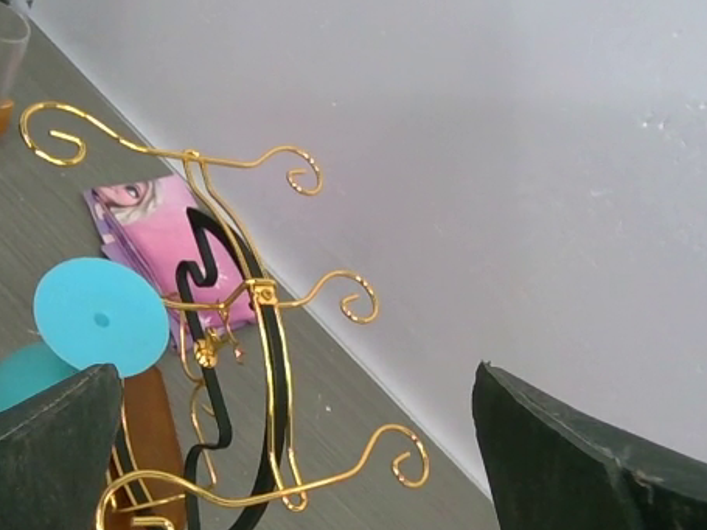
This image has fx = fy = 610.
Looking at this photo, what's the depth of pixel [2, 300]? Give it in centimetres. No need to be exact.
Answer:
58 cm
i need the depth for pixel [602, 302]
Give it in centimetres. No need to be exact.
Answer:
72 cm
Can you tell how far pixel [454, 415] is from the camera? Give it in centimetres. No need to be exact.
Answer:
86 cm
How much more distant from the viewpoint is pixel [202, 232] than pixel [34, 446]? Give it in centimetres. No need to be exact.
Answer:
35 cm
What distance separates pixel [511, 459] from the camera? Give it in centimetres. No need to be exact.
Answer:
12 cm
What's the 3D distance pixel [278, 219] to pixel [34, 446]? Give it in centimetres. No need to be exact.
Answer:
76 cm
